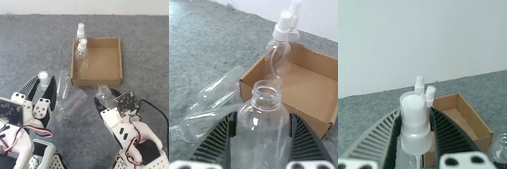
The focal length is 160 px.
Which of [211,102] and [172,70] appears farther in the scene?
[172,70]

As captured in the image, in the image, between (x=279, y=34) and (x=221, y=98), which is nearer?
(x=279, y=34)

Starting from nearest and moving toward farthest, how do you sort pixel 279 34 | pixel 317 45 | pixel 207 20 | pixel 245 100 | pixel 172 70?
pixel 279 34, pixel 245 100, pixel 172 70, pixel 317 45, pixel 207 20

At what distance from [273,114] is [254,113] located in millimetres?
14

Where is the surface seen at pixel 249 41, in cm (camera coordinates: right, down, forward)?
(-1.1, -11.7, 43.3)

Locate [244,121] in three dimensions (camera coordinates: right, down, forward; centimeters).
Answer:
(-0.6, 2.6, 11.3)

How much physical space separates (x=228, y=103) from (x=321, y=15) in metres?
0.35

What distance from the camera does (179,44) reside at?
417mm

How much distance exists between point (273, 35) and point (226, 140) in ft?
0.62

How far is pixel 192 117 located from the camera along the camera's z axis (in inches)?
10.78

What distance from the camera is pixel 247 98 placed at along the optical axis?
0.28 m

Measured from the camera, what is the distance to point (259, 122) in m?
0.11

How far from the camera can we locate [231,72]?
0.35 metres

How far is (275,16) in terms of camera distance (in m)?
0.50

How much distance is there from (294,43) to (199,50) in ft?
0.75

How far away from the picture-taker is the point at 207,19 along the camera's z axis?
1.682ft

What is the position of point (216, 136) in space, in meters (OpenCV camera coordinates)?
(-0.022, 0.031, 0.097)

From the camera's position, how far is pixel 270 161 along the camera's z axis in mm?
109

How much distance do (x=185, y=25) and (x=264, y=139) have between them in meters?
0.48

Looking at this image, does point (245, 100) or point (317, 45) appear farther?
point (317, 45)

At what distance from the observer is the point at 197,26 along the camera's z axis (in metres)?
0.48

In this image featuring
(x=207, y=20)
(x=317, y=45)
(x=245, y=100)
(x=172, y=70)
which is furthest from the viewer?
(x=207, y=20)
